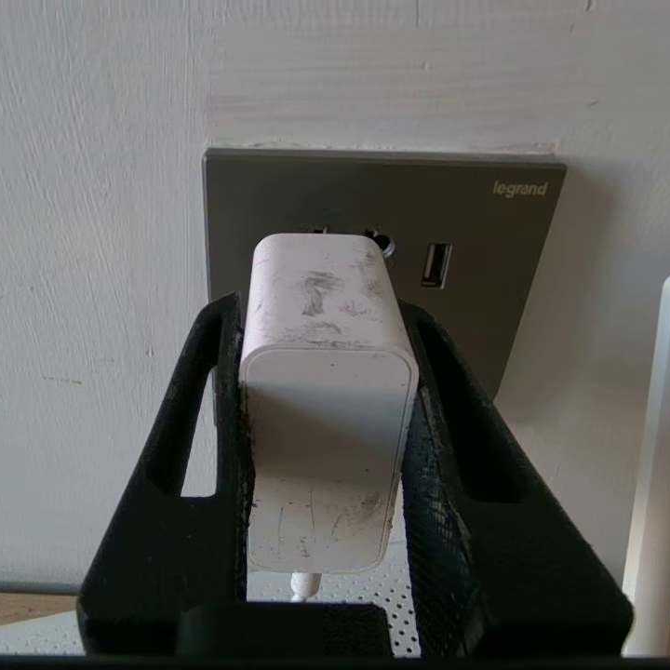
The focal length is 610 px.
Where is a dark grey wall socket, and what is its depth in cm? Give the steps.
Location: (487, 241)
Opposite edges: (203, 178), (533, 281)
Size in the image = √((533 − 203)² + (281 − 178)²) = 346 px
True size ≈ 9.1 cm
Depth = focal length × true size ÷ size in the image = 610 × 9.1 ÷ 346 = 16.0 cm
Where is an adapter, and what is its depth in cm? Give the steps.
Location: (328, 392)
Opposite edges: (245, 405), (412, 405)
Size in the image = 412 − 245 = 167 px
True size ≈ 2.7 cm
Depth = focal length × true size ÷ size in the image = 610 × 2.7 ÷ 167 = 9.9 cm
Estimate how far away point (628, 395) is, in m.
0.191
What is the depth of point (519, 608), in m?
0.063
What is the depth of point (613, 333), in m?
0.179
